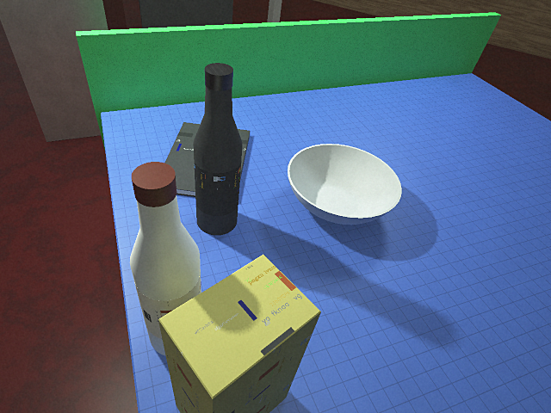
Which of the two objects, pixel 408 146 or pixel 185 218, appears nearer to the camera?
pixel 185 218

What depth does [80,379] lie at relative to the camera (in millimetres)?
927

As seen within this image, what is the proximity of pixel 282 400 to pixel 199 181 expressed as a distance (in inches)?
10.44

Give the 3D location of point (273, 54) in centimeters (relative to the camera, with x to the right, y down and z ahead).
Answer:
(-0.6, -32.4, 78.2)

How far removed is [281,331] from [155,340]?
0.624 ft

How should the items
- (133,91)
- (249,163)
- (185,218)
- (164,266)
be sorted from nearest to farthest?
(164,266) < (185,218) < (249,163) < (133,91)

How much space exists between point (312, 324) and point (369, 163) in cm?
40.6

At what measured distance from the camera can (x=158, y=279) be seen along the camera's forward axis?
0.291 metres

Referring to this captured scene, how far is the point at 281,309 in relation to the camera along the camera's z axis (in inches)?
9.96

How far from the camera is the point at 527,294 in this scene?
515mm

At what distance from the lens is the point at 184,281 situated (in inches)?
11.98

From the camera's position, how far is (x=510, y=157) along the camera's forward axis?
755mm

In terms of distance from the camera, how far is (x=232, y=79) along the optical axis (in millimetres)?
384

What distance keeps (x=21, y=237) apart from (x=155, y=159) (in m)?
0.919

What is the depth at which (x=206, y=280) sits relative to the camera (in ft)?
1.520

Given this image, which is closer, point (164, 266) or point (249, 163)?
point (164, 266)

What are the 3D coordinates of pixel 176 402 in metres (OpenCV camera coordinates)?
(-0.093, 0.184, 0.340)

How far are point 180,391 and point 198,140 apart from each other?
264 mm

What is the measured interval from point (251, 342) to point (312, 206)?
0.300m

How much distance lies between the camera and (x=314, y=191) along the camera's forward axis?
0.606 metres

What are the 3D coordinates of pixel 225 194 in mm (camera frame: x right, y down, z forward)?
(-64, -15, 469)

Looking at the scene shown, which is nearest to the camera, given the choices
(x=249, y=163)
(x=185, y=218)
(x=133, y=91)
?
(x=185, y=218)
